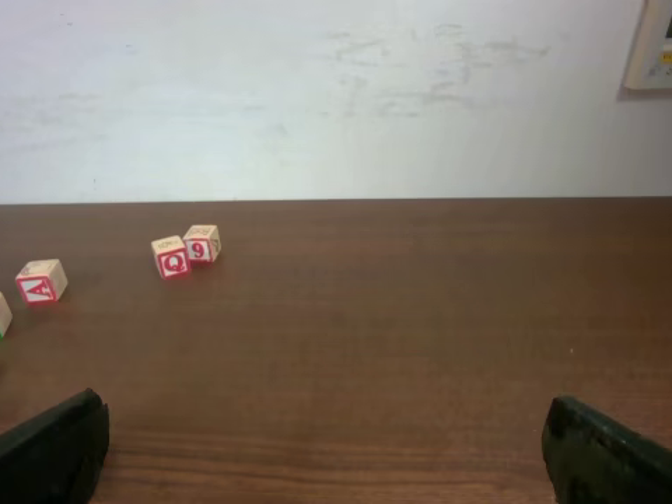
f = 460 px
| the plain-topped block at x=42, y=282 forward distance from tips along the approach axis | 0.297 m |
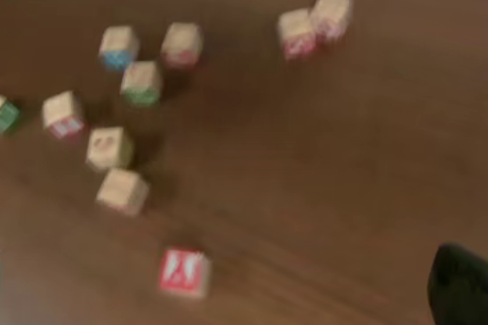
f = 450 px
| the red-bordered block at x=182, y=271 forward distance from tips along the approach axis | 0.192 m |
